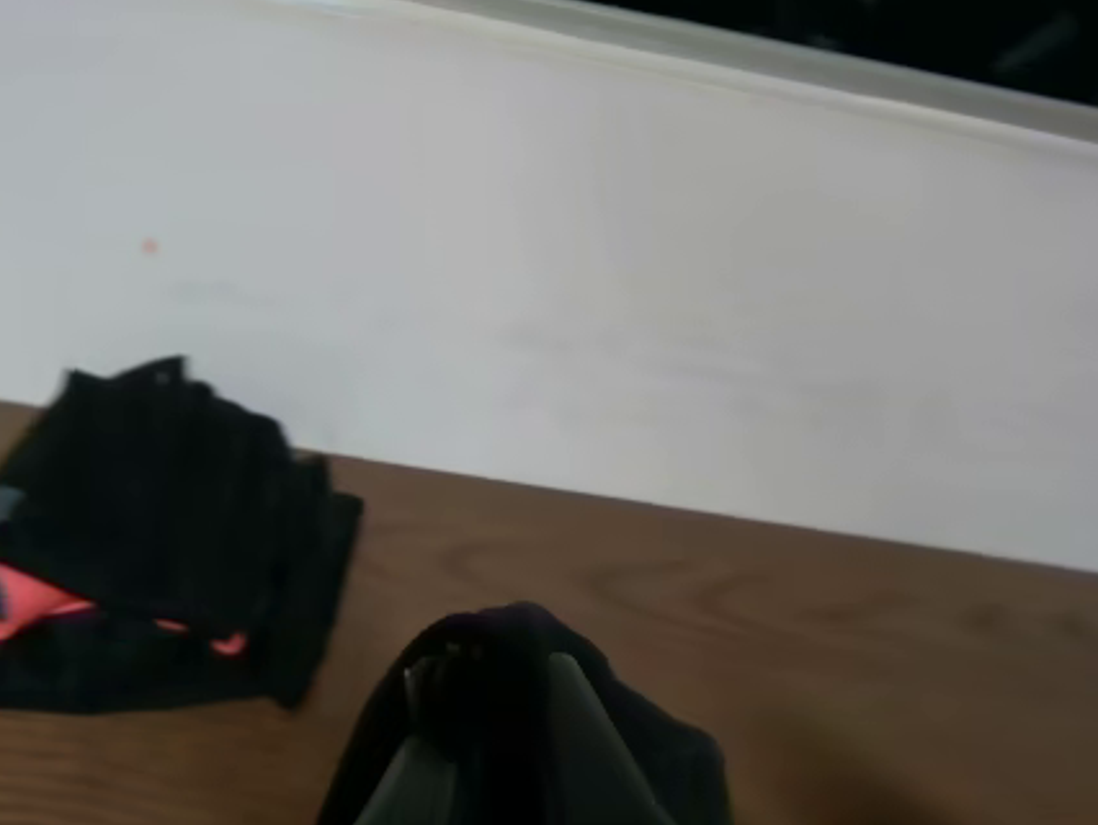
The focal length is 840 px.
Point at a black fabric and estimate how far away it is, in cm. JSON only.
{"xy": [173, 519], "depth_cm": 48.4}
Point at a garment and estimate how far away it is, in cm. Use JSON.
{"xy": [609, 787], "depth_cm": 6.4}
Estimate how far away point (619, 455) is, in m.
0.710
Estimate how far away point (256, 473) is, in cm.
53.7
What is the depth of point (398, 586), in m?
0.612
